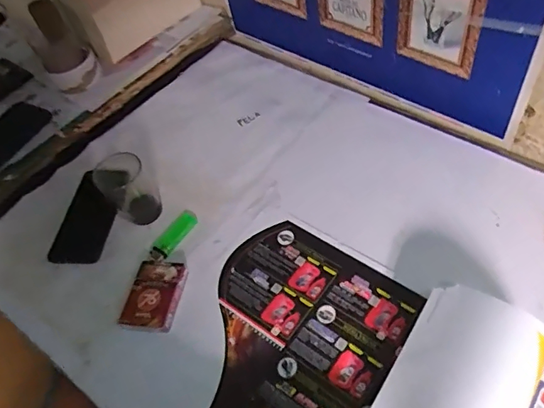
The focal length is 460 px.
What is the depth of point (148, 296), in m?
0.58
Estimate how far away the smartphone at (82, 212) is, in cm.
67.3
